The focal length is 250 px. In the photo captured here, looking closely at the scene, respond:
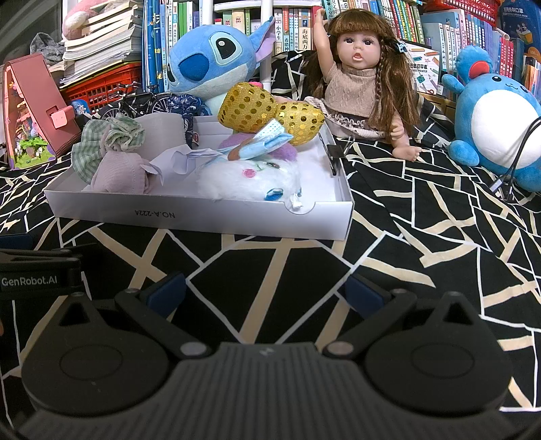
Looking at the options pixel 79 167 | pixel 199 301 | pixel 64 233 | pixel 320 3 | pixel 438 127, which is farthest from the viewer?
pixel 438 127

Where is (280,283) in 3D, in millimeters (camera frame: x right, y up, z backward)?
(8, -42, -153)

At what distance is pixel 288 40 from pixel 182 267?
0.444m

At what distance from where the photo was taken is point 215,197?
0.550 feet

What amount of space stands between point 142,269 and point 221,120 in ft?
0.550

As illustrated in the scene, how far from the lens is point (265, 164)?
181 millimetres

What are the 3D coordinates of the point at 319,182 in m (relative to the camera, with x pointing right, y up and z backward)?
(0.049, 0.032, -0.238)

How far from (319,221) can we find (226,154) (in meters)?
0.090

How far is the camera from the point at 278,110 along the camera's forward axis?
0.238 meters

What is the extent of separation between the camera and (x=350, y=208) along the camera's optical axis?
0.165m

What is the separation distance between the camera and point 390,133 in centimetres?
32.6

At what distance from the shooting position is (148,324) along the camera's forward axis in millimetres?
61

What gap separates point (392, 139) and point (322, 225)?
0.240 meters

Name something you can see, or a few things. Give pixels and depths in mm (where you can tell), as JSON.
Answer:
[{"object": "pale pink cloth", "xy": [121, 173], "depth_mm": 197}, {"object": "white fluffy toy", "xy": [250, 179], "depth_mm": 171}, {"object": "doll", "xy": [358, 77], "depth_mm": 318}, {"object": "blue Stitch plush", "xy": [213, 57], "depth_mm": 288}, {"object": "green checked cloth", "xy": [91, 142], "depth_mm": 217}, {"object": "blue round plush", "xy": [494, 118]}]

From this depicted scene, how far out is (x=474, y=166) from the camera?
306 millimetres

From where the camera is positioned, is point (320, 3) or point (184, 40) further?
point (320, 3)

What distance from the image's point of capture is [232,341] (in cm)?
12.0

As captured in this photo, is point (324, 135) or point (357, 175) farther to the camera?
point (324, 135)
